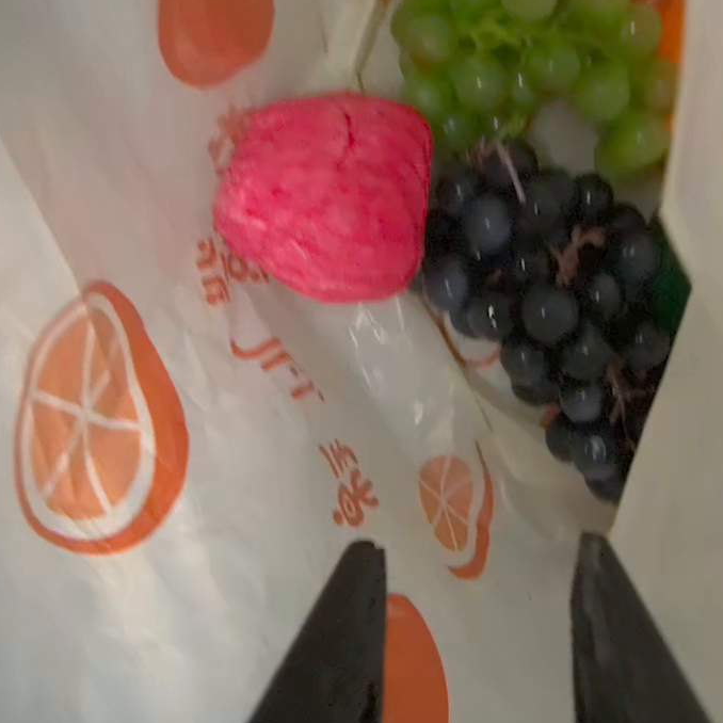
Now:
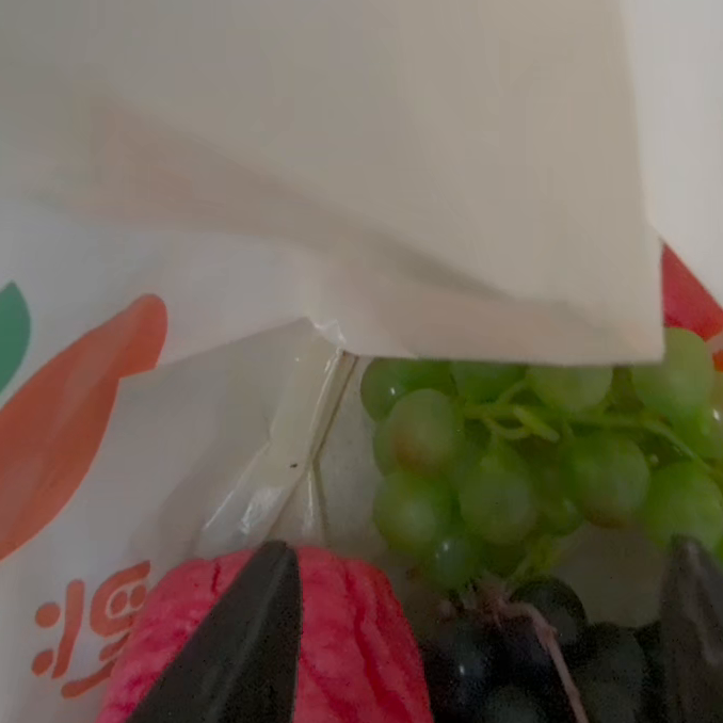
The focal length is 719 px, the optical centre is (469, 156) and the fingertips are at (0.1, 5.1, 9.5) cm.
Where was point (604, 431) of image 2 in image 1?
[554, 42]
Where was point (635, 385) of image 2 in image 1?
[576, 8]
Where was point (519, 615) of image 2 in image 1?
[493, 154]
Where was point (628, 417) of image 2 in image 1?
[573, 33]
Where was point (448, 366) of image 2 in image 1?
out of view
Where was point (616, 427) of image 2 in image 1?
[563, 40]
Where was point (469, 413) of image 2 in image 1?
[461, 32]
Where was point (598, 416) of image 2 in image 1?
[551, 31]
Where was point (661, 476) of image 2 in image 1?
[590, 71]
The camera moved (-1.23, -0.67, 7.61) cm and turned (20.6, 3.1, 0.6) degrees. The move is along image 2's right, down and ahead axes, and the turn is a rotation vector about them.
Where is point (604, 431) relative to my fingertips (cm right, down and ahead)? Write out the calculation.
In image 1: (554, 42)
Lens distortion: small, but non-square pixels can throw off triangulation
Estimated depth ~ 15.7 cm
Right of the camera ~ 2.9 cm
Down from the camera ~ 5.6 cm
From the fingertips = (right, down, depth) - fingertips = (2.9, 5.6, 15.7) - (0.1, 5.1, 9.5) = (2.8, 0.5, 6.2) cm
If I closed now, would that point be between the fingertips? no
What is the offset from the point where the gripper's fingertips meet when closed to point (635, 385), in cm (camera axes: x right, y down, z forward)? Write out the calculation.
In image 1: (576, 8)
Lens distortion: small, but non-square pixels can throw off triangulation
Estimated depth ~ 15.7 cm
Right of the camera ~ 3.6 cm
Down from the camera ~ 4.7 cm
From the fingertips = (right, down, depth) - fingertips = (3.6, 4.7, 15.7) - (0.1, 5.1, 9.5) = (3.5, -0.4, 6.2) cm
If I closed now, would that point be between the fingertips? no
